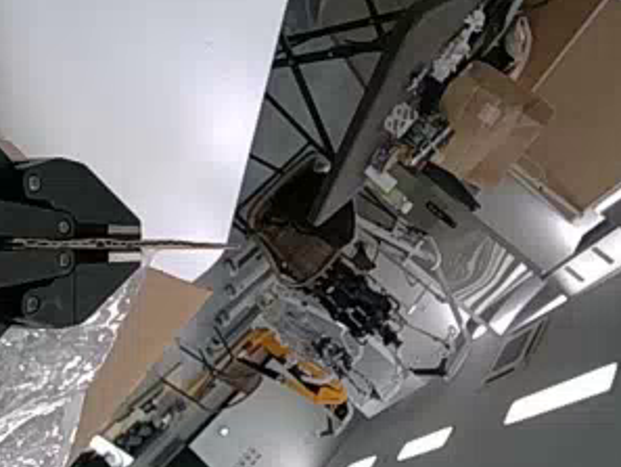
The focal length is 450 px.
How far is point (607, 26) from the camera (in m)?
2.558
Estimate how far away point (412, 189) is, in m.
4.733
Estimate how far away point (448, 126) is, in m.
1.526
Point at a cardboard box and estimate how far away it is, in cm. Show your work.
Position in the image: (498, 114)
Edges: (453, 173), (513, 82)
Size in pixels = √((513 - 453)² + (173 - 82)²) = 109 px
Actual size ≈ 36.4 cm
Distance from the camera = focal length × actual size / size in pixels = 450 × 36.4 / 109 = 150.3 cm
